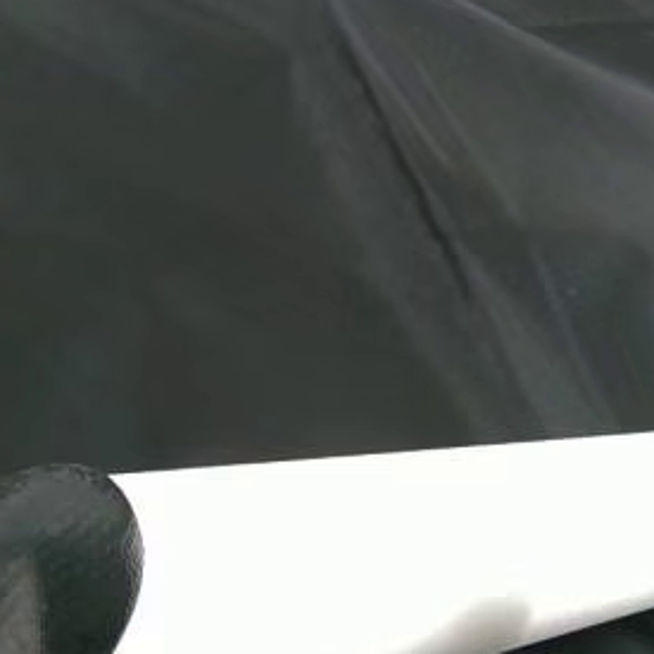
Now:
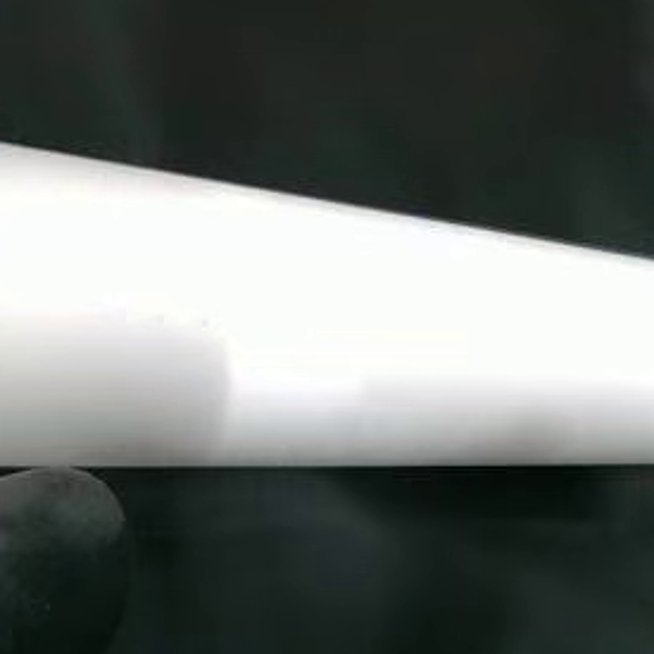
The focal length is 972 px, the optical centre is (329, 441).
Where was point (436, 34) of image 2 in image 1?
[209, 307]
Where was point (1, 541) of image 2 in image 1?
on the gripper
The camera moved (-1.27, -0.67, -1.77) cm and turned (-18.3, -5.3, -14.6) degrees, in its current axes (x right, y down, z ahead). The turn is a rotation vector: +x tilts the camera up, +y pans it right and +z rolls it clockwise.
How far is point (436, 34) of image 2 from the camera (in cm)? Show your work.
Same point in image 1: (209, 307)
Lens distortion: small
Without the rotation = (209, 307) rotated by (18.3, 5.3, 14.6) degrees = (375, -49)
Shift in y = -49 - 34 = -83 px
Pixels from centre = -49 - 441 = -490 px
Depth = (focal length × move down - pixels from centre × move ahead) / shift = (972 × (-0.67) - (-490) × (-1.77)) / (-83) = (-651.24 - 867.3) / (-83) = -1518.54 / (-83) = 18.3 cm
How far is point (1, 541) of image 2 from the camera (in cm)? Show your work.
Same point in image 1: it moves with the camera, so can't triangulate
Depth by eye ≈ 7.5 cm
